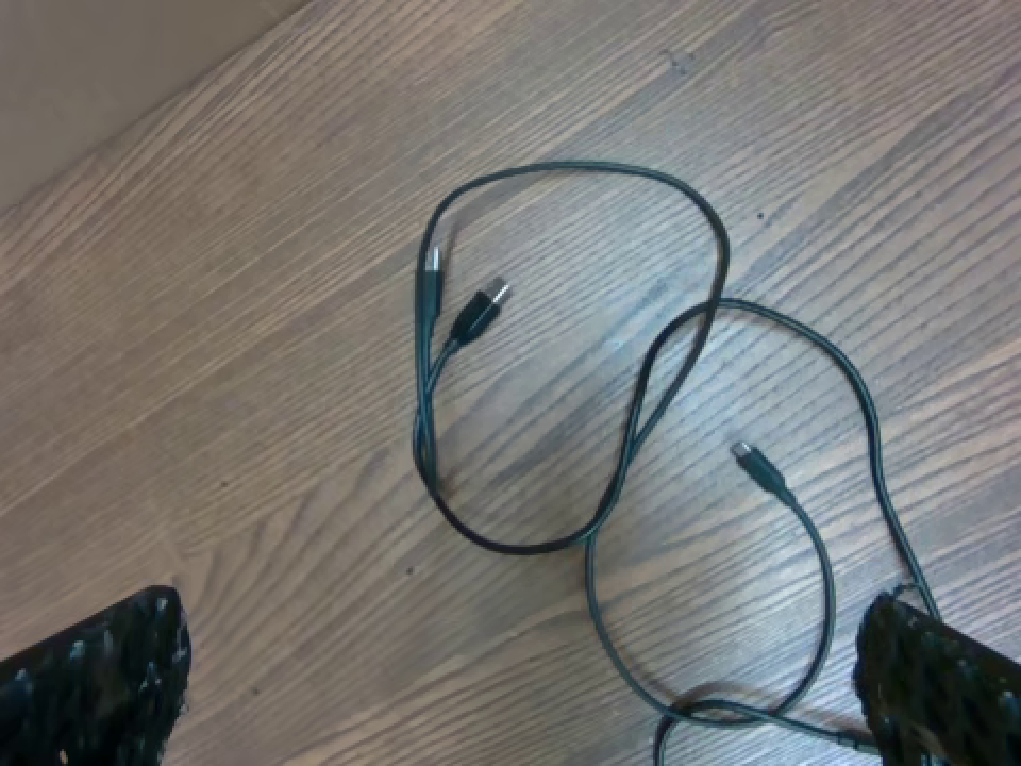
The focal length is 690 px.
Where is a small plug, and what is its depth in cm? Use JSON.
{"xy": [479, 311], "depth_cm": 37.6}
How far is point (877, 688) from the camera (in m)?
0.090
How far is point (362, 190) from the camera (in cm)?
39.8
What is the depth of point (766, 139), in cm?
36.6
